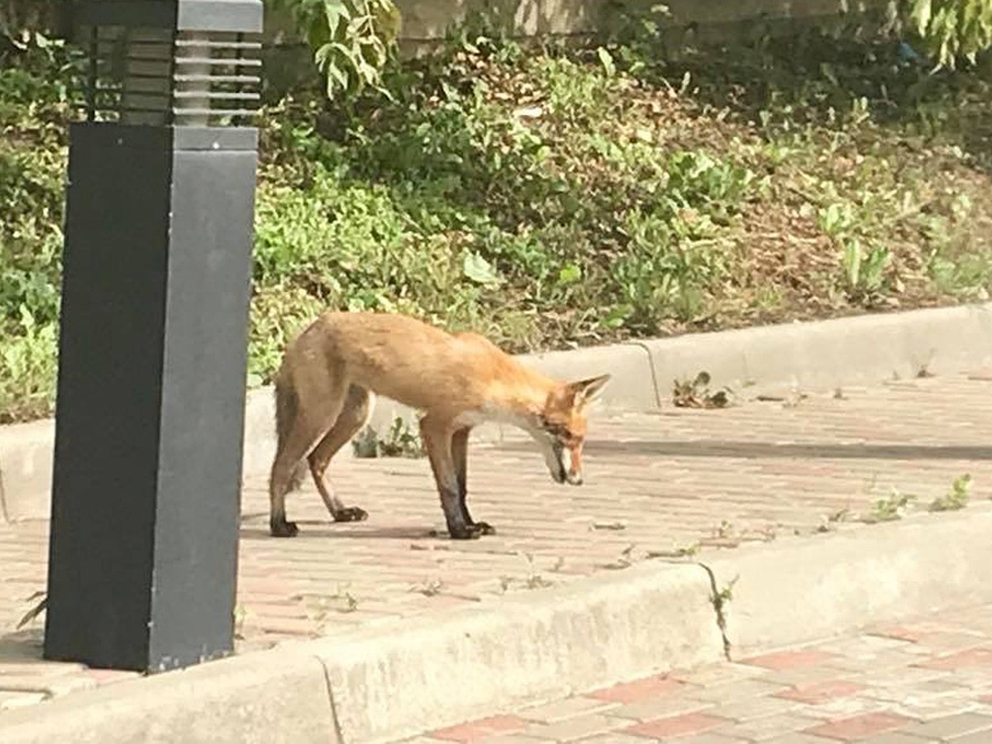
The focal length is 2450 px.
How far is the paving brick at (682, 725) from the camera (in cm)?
646.1
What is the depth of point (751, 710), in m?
6.67
